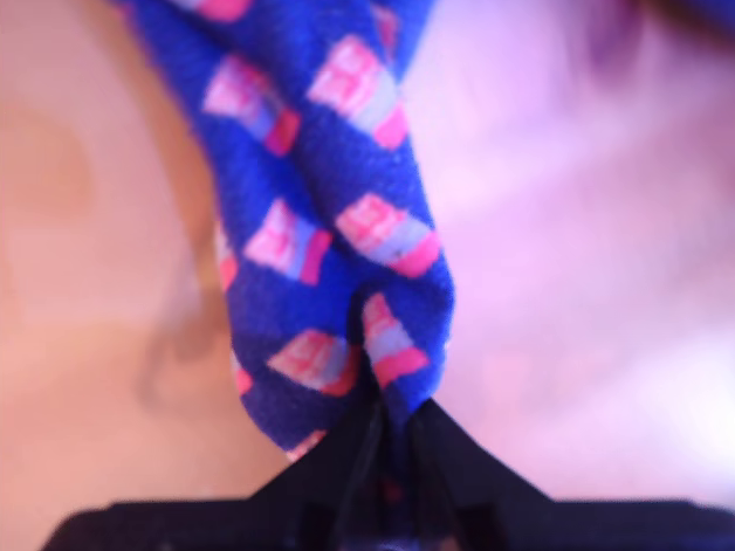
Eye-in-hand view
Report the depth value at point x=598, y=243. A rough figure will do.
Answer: 6 inches
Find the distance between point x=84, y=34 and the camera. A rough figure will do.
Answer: 4 inches
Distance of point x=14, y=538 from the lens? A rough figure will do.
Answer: 6 inches
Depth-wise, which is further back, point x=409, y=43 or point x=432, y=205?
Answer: point x=432, y=205
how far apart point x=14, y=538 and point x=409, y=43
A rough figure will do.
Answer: 7 inches
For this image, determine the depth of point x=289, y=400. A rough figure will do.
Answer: 5 inches
